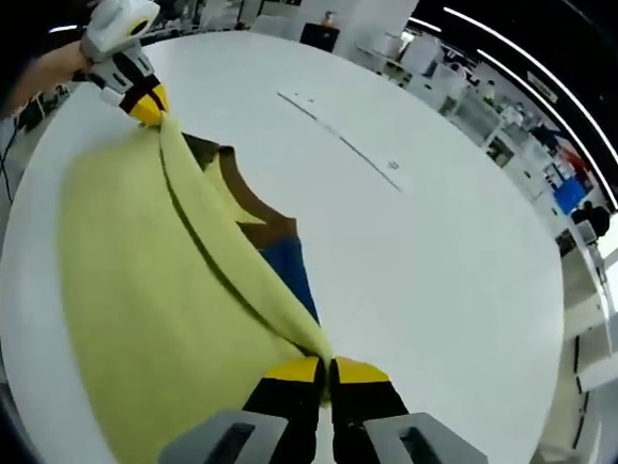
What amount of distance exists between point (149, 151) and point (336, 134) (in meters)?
0.248

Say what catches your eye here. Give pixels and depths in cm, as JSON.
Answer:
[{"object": "long pale strip", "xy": [341, 138], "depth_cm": 30.4}, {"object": "white round table", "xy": [437, 256], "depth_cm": 21.4}, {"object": "yellow garment", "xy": [138, 277], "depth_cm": 12.2}]

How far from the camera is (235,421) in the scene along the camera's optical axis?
0.160 ft

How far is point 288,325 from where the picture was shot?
121mm

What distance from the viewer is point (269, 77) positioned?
418 millimetres

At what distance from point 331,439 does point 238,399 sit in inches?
2.65

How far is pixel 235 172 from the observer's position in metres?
0.212

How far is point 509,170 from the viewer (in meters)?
1.332

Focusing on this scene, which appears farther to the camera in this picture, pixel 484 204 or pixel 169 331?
pixel 484 204

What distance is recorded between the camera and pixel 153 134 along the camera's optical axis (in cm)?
21.1

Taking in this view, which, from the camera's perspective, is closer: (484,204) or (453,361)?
(453,361)

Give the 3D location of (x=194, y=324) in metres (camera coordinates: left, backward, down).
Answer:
(0.070, -0.115, 0.053)

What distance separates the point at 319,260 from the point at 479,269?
208 millimetres

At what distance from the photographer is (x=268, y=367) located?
11.1cm

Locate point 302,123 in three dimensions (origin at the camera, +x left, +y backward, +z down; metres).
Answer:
(0.012, -0.305, -0.159)

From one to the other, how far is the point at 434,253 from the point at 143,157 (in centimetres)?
33.3

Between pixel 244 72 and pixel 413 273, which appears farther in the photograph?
pixel 244 72

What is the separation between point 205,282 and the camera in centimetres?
13.3
